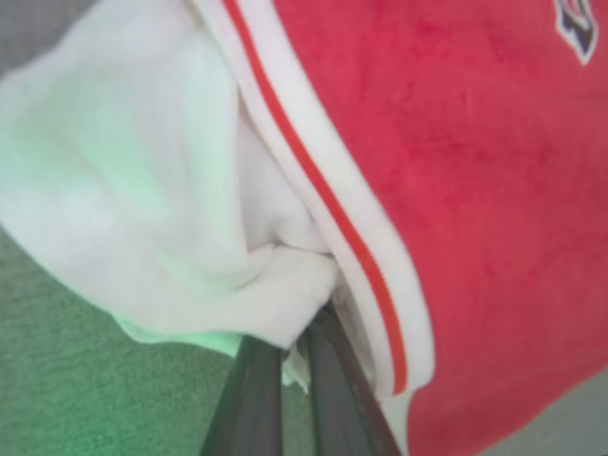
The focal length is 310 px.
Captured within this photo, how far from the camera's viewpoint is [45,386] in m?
0.073

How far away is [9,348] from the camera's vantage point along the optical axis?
69mm

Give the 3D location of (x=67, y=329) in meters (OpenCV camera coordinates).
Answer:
(-0.057, 0.025, 0.072)

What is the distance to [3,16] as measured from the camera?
0.195 feet

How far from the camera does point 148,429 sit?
0.084 m

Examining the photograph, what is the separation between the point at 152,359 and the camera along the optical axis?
0.268 feet

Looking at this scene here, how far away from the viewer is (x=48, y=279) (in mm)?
69

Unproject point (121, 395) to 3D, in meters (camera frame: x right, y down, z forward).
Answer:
(-0.048, 0.044, 0.080)

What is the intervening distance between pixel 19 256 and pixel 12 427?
45 millimetres

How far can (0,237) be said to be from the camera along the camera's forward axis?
6.5cm

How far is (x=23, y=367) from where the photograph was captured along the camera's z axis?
7.1cm

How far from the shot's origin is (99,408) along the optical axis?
7.9cm

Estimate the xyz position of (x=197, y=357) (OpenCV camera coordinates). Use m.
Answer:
(-0.030, 0.036, 0.087)

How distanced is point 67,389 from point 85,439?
0.016 metres

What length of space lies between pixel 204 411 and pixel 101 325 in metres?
0.039
